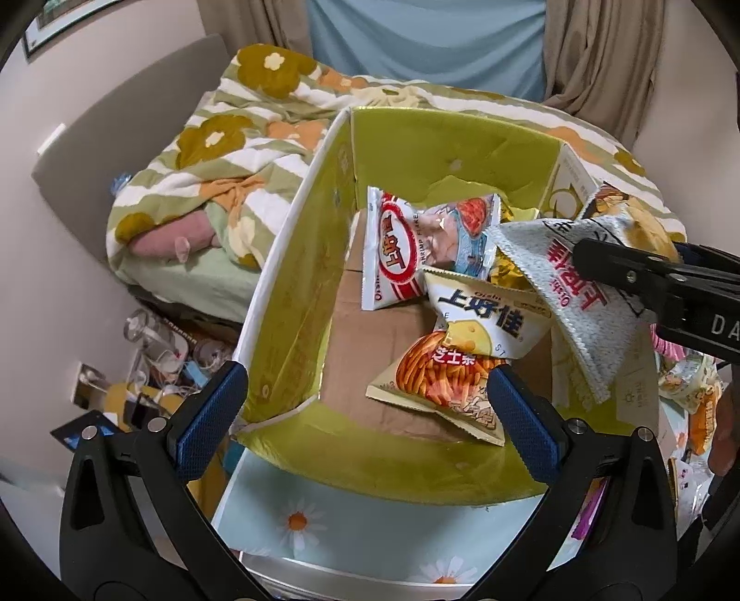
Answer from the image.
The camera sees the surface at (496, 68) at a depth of 1023 mm.
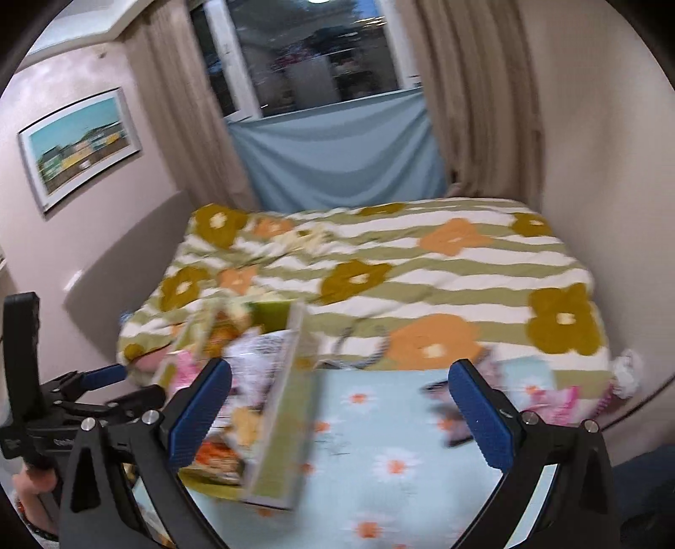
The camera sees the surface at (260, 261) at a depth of 1147 mm.
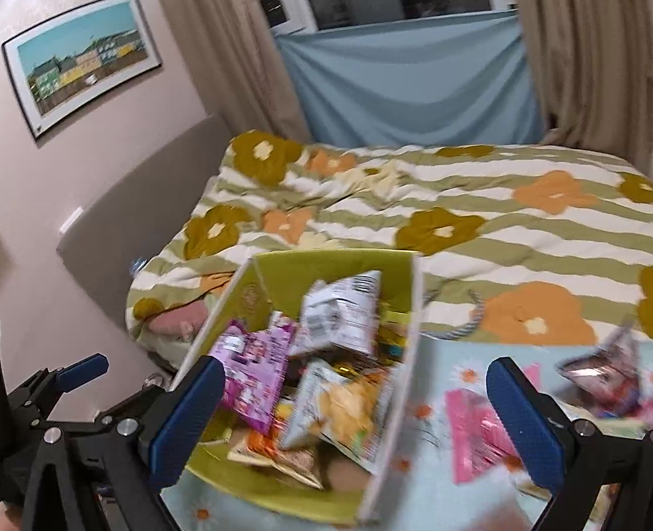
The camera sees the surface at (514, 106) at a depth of 1132 mm.
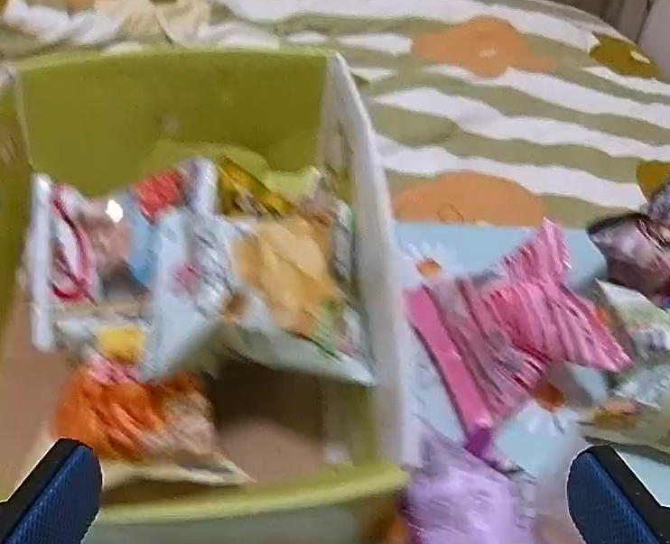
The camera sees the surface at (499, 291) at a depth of 328 mm.
